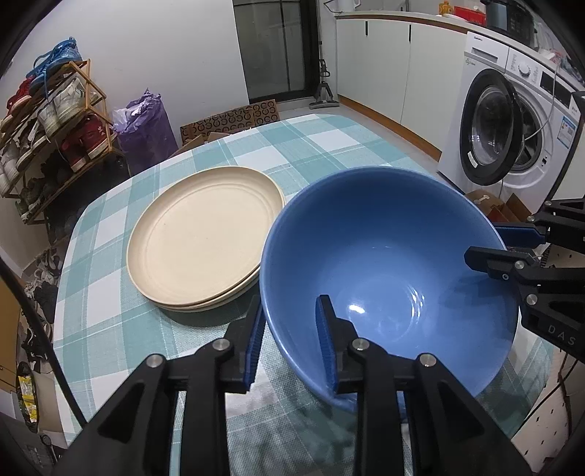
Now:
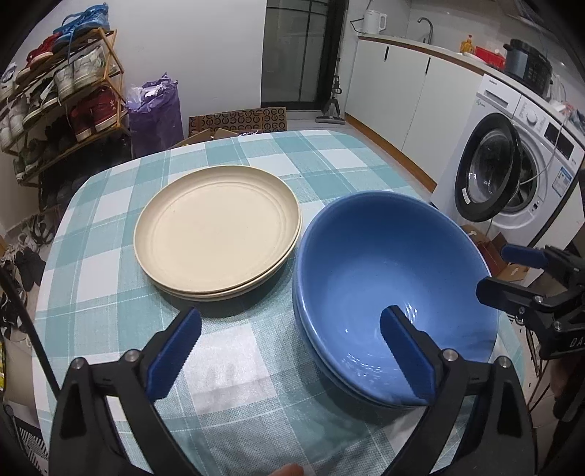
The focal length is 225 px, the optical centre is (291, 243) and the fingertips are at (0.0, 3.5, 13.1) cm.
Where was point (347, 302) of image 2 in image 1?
[340, 294]
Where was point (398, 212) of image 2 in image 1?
[383, 187]
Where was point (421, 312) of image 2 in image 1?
[429, 297]
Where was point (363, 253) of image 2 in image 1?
[351, 239]
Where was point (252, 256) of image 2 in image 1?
[242, 257]
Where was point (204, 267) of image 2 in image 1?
[196, 276]
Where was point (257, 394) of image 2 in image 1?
[259, 401]
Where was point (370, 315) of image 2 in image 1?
[370, 306]
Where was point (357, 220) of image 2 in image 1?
[340, 204]
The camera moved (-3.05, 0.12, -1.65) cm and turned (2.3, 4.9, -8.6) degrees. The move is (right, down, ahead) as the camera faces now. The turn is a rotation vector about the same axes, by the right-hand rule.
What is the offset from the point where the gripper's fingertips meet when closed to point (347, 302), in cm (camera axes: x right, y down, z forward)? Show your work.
In image 1: (340, 294)
Lens distortion: small
Without the rotation = (340, 294) rotated by (-2.3, -4.9, 8.6) degrees = (312, 308)
Shift in x = 312 - 347 = -35 px
Pixels from centre = 312 - 291 = 21 px
Depth = (focal length * move right - pixels from centre * move ahead) / shift = (225 * (-3.05) - 21 * (-1.65)) / (-35) = (-686.25 - (-34.65)) / (-35) = -651.6 / (-35) = 18.6 cm
Right of the camera ≈ 4.9 cm
Down from the camera ≈ 5.2 cm
From the fingertips = (right, down, depth) - fingertips = (4.9, 5.2, 18.6) - (0.0, 3.5, 13.1) = (4.9, 1.7, 5.5) cm
Between the fingers? no
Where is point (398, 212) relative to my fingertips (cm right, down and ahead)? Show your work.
In image 1: (383, 187)
Lens distortion: small
Without the rotation = (383, 187) rotated by (-2.3, -4.9, 8.6) degrees = (367, 210)
Shift in x = 367 - 398 = -31 px
Pixels from centre = 367 - 291 = 76 px
Depth = (focal length * move right - pixels from centre * move ahead) / shift = (225 * (-3.05) - 76 * (-1.65)) / (-31) = (-686.25 - (-125.4)) / (-31) = -560.85 / (-31) = 18.1 cm
Right of the camera ≈ 9.5 cm
Down from the camera ≈ -2.7 cm
From the fingertips = (right, down, depth) - fingertips = (9.5, -2.7, 18.1) - (0.0, 3.5, 13.1) = (9.5, -6.2, 5.0) cm
Between the fingers? no
